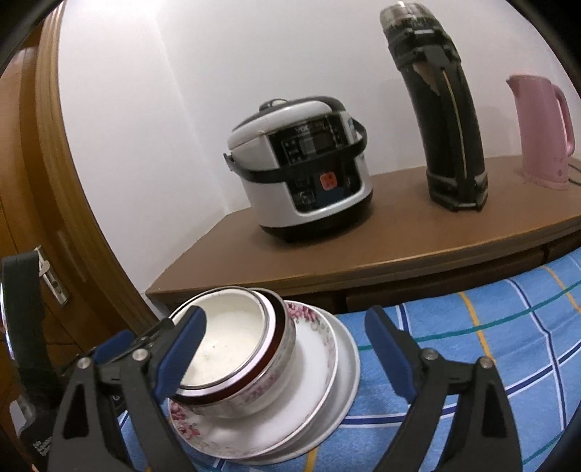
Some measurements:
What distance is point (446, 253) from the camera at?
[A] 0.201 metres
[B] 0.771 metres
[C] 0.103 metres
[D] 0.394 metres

A

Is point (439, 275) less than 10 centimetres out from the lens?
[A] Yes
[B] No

B

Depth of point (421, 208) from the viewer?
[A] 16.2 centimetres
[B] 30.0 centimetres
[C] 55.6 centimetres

B

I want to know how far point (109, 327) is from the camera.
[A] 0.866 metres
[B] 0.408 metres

B

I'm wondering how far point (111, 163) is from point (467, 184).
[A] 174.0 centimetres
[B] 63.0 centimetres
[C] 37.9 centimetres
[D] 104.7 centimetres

B

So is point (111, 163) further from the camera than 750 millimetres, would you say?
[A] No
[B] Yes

A

